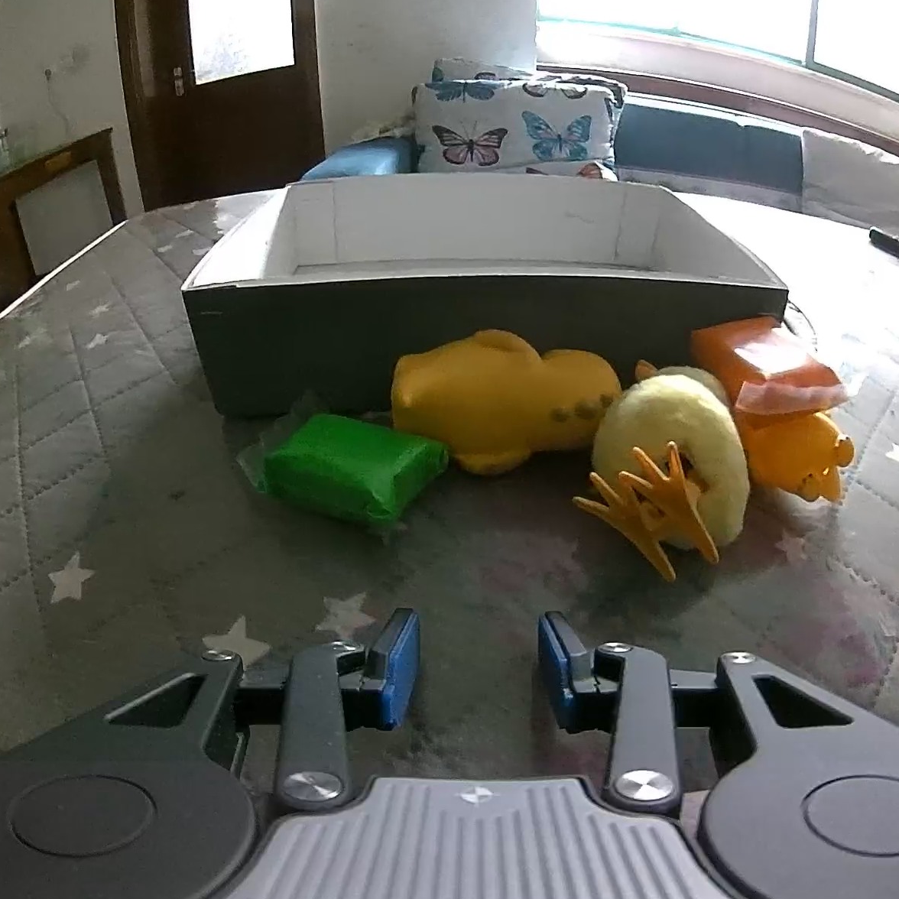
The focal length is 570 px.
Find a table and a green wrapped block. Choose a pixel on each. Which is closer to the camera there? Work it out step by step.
Table: pixel (55, 437), depth ~ 25.7 cm
Green wrapped block: pixel (348, 468), depth ~ 19.5 cm
Depths: 19.5 < 25.7
Closer: green wrapped block
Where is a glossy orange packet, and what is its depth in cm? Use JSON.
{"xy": [767, 373], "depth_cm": 19.2}
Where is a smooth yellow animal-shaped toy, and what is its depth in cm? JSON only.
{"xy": [506, 400], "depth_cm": 21.1}
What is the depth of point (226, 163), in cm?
197.6
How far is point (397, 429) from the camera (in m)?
0.217
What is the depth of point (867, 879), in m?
0.037
